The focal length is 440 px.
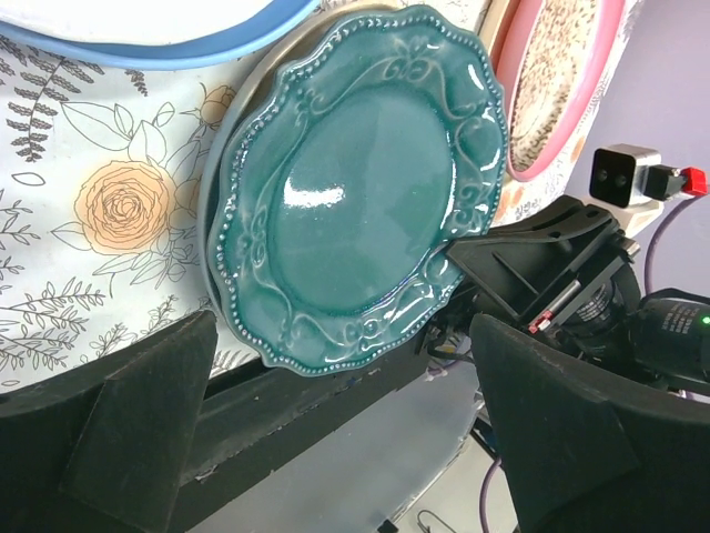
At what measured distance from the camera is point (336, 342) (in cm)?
27.1

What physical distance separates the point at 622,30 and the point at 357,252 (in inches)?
20.06

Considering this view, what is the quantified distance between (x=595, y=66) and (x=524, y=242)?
0.742 feet

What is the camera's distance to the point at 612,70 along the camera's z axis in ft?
1.844

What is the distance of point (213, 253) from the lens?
0.614 ft

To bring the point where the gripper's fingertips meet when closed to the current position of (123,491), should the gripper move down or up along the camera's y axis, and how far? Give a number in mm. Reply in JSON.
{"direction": "down", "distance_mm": 28}

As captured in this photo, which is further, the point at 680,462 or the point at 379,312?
the point at 379,312

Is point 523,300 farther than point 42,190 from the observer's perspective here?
Yes

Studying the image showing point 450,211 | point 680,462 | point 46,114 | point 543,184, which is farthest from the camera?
point 543,184

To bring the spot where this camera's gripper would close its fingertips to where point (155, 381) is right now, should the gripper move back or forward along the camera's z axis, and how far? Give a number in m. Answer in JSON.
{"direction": "back", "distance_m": 0.045}

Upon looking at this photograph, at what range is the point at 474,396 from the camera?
0.829 meters

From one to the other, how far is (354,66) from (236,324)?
5.19 inches

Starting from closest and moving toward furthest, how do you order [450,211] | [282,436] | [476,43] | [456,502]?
[476,43], [450,211], [282,436], [456,502]

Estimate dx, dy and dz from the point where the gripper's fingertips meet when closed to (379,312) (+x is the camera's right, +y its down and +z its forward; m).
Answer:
(0.024, 0.010, 0.143)

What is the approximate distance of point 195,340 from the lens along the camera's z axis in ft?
0.431

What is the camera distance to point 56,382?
0.280 feet

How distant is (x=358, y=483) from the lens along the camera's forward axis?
55.5cm

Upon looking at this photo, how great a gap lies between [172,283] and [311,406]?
7.83 inches

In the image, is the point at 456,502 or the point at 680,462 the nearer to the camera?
the point at 680,462

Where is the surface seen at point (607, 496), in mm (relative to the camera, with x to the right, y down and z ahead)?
(44, 38, 73)

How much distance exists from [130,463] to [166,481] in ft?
0.076

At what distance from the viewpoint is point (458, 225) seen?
11.75 inches

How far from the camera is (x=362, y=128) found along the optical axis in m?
0.226

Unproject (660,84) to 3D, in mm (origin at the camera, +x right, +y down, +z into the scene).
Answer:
(423, -249, 578)

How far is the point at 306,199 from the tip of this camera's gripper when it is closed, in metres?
0.093

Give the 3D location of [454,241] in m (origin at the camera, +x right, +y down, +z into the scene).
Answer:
(0.074, -0.020, 0.298)

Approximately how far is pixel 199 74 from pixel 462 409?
761 mm
